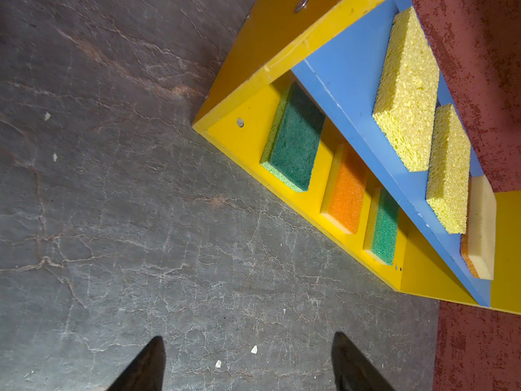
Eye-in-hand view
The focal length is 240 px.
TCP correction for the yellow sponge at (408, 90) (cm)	right 13, up 8
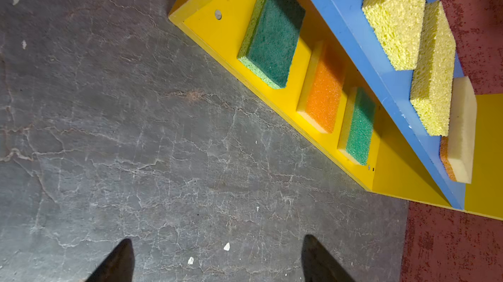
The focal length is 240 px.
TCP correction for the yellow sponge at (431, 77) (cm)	right 21, up 1
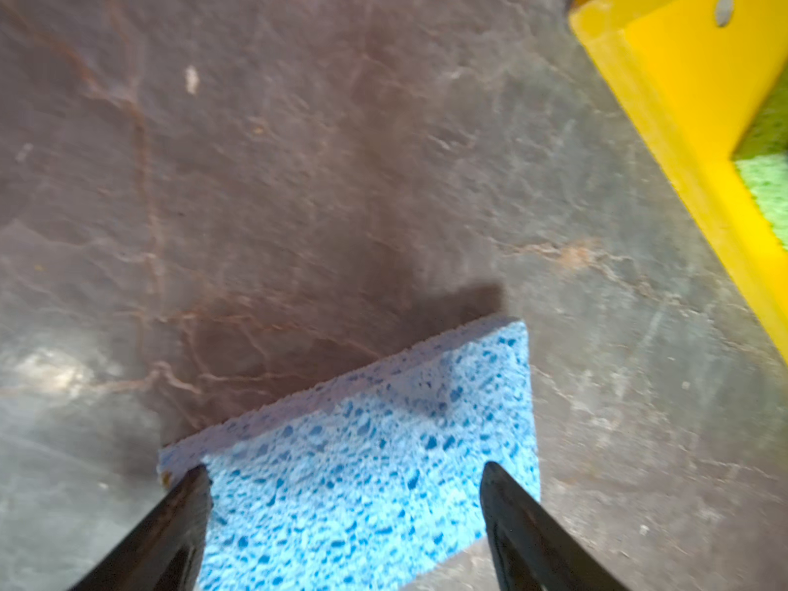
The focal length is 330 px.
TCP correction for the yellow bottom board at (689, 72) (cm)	right 12, up 10
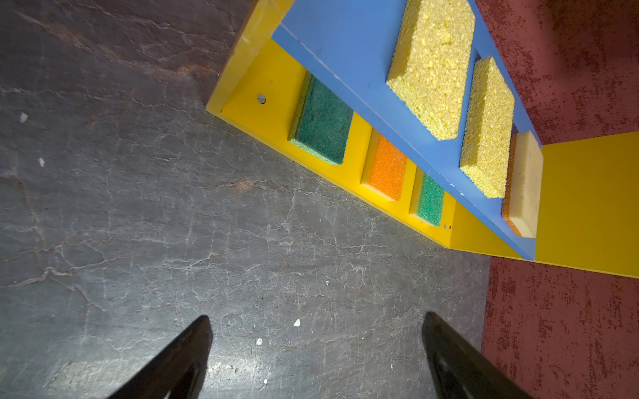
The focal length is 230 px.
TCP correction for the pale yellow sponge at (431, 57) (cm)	right 8, up 10
